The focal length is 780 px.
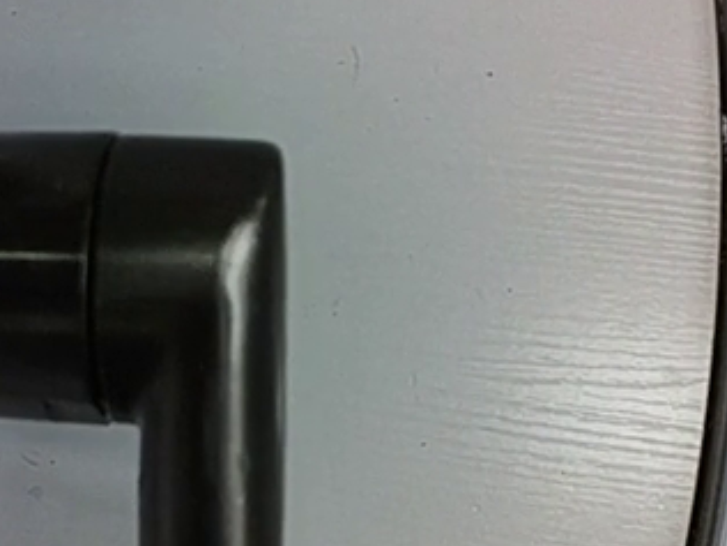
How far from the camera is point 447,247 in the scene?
287mm

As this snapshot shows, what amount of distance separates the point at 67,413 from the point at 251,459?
1.6cm

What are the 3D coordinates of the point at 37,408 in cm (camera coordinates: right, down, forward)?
(-2.8, 1.2, 6.3)

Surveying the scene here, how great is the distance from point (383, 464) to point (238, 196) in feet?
0.726

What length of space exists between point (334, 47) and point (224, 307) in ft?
0.865

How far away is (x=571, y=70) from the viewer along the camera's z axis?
298 millimetres

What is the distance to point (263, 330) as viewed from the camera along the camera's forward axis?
0.209 feet

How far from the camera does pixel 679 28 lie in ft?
0.982

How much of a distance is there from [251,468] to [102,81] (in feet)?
0.934

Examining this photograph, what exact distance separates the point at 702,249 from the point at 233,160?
0.256m

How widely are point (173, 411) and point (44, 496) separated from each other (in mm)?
251

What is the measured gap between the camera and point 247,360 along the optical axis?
0.206ft

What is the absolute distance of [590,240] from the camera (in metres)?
0.284

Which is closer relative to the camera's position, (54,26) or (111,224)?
(111,224)

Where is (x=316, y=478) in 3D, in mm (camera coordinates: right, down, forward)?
(-16, 73, 272)

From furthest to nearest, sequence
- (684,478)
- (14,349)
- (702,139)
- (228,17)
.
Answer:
(228,17) → (702,139) → (684,478) → (14,349)

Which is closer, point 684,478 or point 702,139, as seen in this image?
point 684,478

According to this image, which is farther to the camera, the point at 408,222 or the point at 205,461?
the point at 408,222

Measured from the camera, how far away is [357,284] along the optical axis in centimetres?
28.6

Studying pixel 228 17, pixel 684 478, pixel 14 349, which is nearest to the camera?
pixel 14 349

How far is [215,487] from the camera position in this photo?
63 mm

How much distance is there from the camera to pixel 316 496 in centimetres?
27.1

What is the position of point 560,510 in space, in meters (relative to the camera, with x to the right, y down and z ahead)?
(0.071, 0.083, 0.264)
